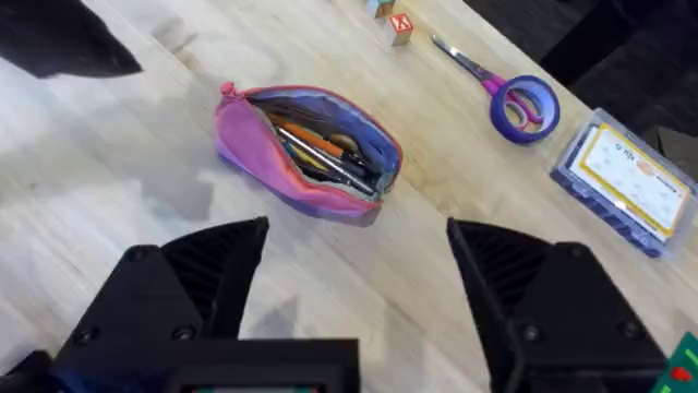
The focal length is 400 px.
- Find the depth of the point at x=562, y=28.
A) 421.8 centimeters
B) 192.2 centimeters
- B) 192.2 centimeters
- the depth at the bag @ x=305, y=164?
A) 47.9 centimeters
B) 25.5 centimeters
C) 13.6 centimeters
- A) 47.9 centimeters
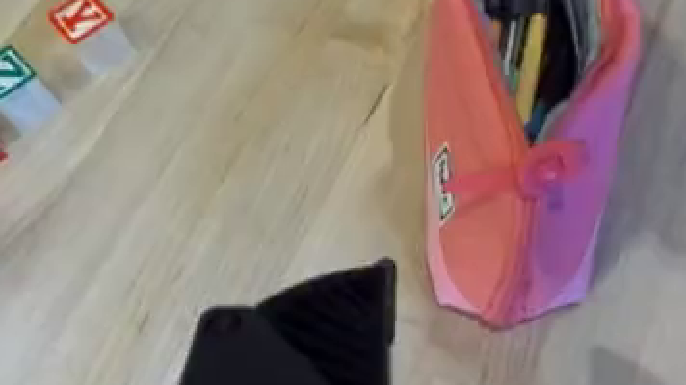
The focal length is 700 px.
- Find the depth of the point at x=536, y=303.
A) 14.9 centimeters
B) 3.2 centimeters
C) 32.0 centimeters
D) 6.9 centimeters
- C) 32.0 centimeters
- the depth at the bag @ x=478, y=164?
A) 44.6 centimeters
B) 30.1 centimeters
C) 66.1 centimeters
- B) 30.1 centimeters
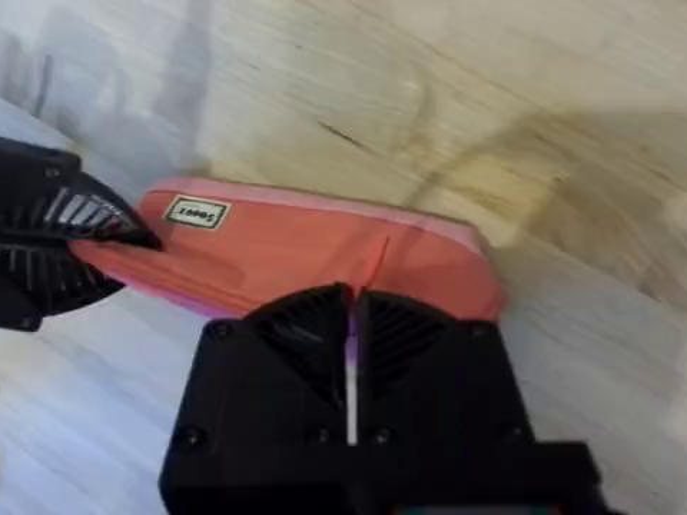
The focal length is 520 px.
- Find the depth of the pink bag @ x=311, y=258.
A) 34.0 centimeters
B) 24.1 centimeters
- B) 24.1 centimeters
- the depth at the small label @ x=201, y=215?
A) 15.1 centimeters
B) 29.7 centimeters
C) 7.6 centimeters
- B) 29.7 centimeters
